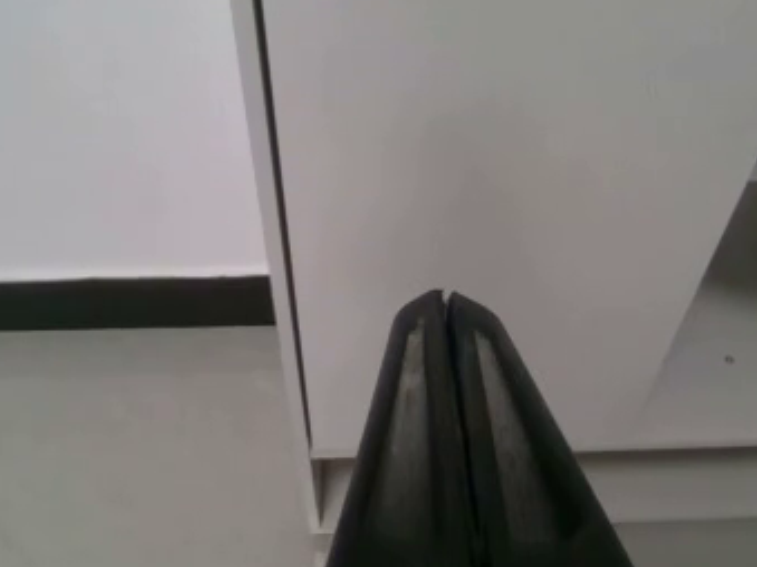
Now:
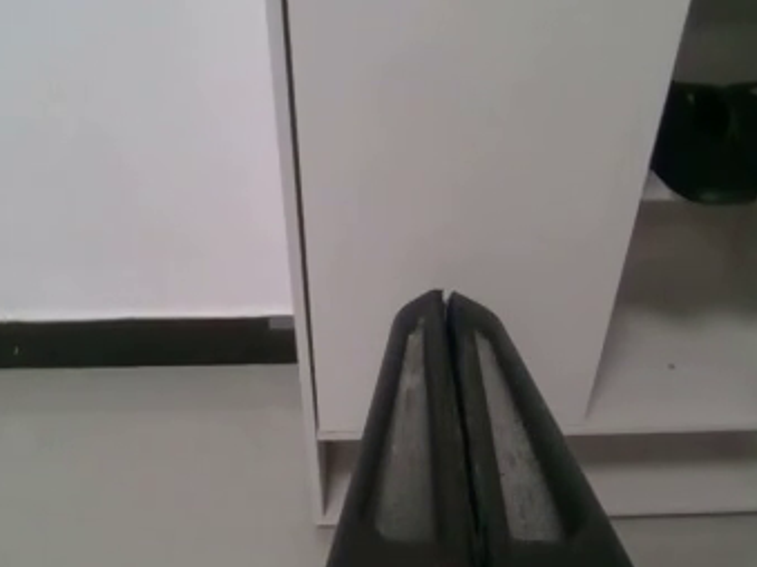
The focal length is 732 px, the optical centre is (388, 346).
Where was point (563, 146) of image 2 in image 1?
[640, 127]
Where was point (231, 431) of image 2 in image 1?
[212, 413]
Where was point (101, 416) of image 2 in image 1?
[64, 393]
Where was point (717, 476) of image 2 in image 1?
out of view
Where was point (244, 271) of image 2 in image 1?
[223, 226]
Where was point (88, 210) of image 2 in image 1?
[29, 156]
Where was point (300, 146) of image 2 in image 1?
[275, 127]
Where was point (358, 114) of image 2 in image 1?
[356, 84]
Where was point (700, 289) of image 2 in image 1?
out of view
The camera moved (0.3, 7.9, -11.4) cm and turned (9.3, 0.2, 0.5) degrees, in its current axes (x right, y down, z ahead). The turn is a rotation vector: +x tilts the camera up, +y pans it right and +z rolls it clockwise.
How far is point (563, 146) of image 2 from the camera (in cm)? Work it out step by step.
In image 1: (640, 127)
Lens distortion: small
Without the rotation = (640, 127) rotated by (-9.3, -0.2, -0.5) degrees = (627, 250)
Shift in y = 250 - 146 = 104 px
Pixels from centre = 250 - 346 = -96 px
Depth = (focal length * move down - pixels from centre * move ahead) / shift = (732 * 7.9 - (-96) * (-11.4)) / 104 = (5782.8 - 1094.4) / 104 = 4688.4 / 104 = 45.1 cm
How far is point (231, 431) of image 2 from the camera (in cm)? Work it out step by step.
In image 1: (212, 413)
Lens distortion: small
Without the rotation = (212, 413) rotated by (-9.3, -0.2, -0.5) degrees = (205, 537)
Shift in y = 537 - 431 = 106 px
Pixels from centre = 537 - 346 = 191 px
Depth = (focal length * move down - pixels from centre * move ahead) / shift = (732 * 7.9 - 191 * (-11.4)) / 106 = (5782.8 - (-2177.4)) / 106 = 7960.2 / 106 = 75.1 cm
